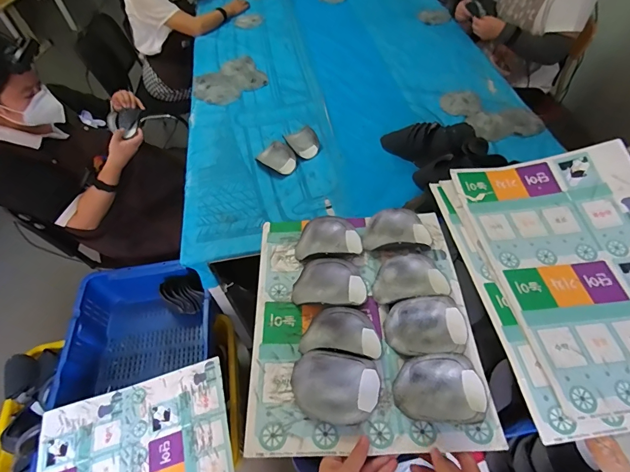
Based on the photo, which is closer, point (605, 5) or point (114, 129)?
point (114, 129)

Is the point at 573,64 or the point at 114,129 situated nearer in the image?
the point at 114,129

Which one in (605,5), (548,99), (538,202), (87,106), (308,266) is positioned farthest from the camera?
(605,5)

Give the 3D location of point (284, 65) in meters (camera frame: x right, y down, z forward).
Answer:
(-0.129, -0.728, 1.565)

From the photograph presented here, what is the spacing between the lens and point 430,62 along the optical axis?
152.4 centimetres

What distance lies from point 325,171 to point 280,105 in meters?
0.40

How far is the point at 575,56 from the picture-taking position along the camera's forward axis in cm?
164.8

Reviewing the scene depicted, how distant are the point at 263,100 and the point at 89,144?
24.76 inches

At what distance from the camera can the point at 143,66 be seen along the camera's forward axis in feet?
6.55

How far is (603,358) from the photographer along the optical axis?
612mm

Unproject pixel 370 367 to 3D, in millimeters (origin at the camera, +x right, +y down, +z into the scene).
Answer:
(92, 216, 602)

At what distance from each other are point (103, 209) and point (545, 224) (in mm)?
1237

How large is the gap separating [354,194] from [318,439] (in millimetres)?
708

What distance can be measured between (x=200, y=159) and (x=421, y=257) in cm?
86.8

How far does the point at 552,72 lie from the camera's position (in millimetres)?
1676

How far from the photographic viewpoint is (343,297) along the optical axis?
2.279 ft

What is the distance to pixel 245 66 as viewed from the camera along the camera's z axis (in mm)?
1577

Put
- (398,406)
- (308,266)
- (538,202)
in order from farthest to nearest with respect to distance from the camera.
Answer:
(538,202) → (308,266) → (398,406)

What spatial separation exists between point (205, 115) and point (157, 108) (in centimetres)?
86.6

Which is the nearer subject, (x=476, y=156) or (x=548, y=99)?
(x=476, y=156)

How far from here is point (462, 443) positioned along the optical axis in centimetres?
54.7

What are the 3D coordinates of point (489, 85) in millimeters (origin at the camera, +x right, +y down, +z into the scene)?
(648, -557, 1363)

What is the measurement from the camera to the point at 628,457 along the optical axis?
2.251ft
